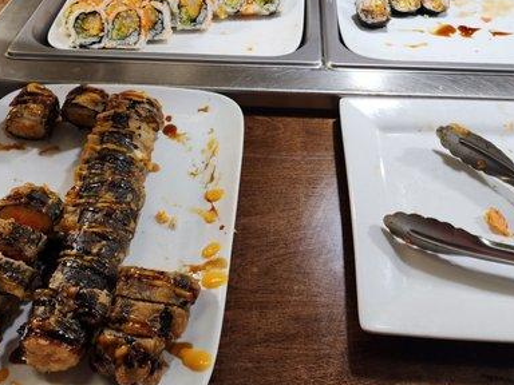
Looking at this photo, is the white rectangular plate seen at x=221, y=30 or the sushi roll seen at x=30, y=207 farther from where the picture was taken? Tell me briefly. My answer is the white rectangular plate.
